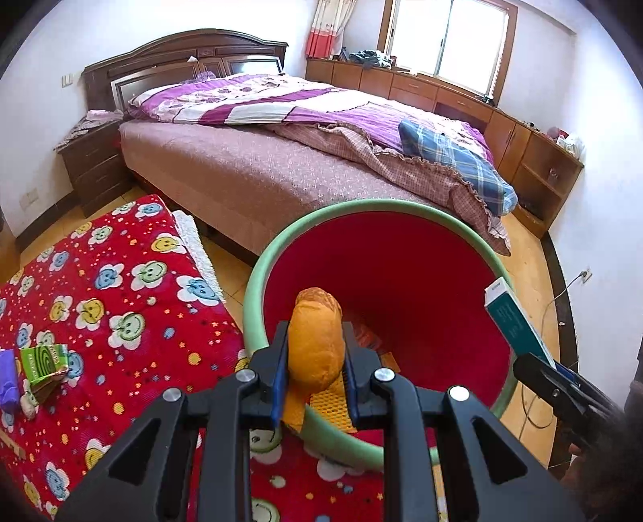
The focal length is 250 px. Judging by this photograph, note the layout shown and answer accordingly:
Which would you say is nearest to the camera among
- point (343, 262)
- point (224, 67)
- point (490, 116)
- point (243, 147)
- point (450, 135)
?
point (343, 262)

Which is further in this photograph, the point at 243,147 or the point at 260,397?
the point at 243,147

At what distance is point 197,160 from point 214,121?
0.918 feet

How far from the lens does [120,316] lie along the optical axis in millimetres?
150

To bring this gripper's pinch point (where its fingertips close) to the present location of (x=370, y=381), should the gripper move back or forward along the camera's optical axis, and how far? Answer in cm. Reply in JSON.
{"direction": "back", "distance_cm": 5.4}

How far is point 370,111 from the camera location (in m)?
1.039

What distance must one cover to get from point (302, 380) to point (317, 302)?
3.3cm

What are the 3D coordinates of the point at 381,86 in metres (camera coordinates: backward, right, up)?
(-2.153, 0.697, 1.989)

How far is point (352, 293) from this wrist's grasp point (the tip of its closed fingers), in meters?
0.196

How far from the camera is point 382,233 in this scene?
0.263m

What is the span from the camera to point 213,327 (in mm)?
158

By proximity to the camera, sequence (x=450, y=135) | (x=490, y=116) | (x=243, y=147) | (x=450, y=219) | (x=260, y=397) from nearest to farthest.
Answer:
(x=260, y=397), (x=450, y=219), (x=243, y=147), (x=450, y=135), (x=490, y=116)

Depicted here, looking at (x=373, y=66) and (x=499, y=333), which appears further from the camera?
(x=373, y=66)

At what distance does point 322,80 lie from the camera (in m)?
2.440

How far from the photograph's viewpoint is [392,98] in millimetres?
2182

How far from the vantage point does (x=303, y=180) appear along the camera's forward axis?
0.553 m

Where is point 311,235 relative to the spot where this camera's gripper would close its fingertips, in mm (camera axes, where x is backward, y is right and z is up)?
(-96, -6, 63)

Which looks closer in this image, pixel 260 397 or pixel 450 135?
pixel 260 397

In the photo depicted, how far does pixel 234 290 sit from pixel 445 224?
731 millimetres

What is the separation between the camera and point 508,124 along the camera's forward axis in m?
1.555

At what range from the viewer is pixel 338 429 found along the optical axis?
10.5 centimetres

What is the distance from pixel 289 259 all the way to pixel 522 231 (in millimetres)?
2118

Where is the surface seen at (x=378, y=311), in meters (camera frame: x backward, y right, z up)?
(-0.348, 0.087, -0.067)

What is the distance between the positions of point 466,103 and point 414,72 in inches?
30.43

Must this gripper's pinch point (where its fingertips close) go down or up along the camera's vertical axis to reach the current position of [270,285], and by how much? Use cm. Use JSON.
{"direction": "up", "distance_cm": 2.0}

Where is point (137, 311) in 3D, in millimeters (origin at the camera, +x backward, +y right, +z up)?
(-155, -144, -37)

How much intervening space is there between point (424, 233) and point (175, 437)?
27.0cm
